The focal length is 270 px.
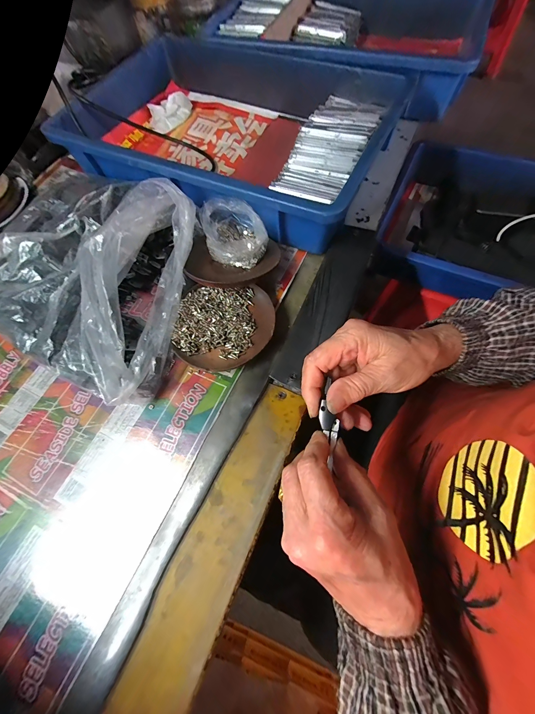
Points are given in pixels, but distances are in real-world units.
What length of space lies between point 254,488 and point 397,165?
49.5 centimetres

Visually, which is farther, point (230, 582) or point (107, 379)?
point (107, 379)

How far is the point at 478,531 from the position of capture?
19.5 centimetres

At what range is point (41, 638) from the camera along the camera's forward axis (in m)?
0.211

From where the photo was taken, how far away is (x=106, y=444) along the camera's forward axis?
26.8 centimetres

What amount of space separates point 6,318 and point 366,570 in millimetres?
412

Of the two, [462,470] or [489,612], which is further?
[462,470]

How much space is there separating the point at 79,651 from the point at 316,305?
359 millimetres

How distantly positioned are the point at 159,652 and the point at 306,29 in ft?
2.959

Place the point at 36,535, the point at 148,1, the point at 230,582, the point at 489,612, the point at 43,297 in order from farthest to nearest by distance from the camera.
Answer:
the point at 148,1, the point at 43,297, the point at 36,535, the point at 230,582, the point at 489,612

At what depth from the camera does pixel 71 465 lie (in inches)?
10.33

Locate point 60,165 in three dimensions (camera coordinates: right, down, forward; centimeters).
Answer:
(-34.3, -31.7, 44.7)

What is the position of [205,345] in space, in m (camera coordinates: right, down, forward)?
(-0.066, -0.013, 0.291)

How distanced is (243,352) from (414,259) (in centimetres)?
31.4

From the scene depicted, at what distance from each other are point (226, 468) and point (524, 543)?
0.211 metres

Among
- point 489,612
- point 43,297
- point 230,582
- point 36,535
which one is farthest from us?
point 43,297

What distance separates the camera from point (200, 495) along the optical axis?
0.790 feet

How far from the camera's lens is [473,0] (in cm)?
44.4

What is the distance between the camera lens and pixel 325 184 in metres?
0.351

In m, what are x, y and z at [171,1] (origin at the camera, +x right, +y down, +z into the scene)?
(-0.165, -0.609, 0.464)

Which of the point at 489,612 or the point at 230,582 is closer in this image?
the point at 489,612

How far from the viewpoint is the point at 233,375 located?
0.929 ft

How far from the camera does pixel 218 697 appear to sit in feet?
1.351
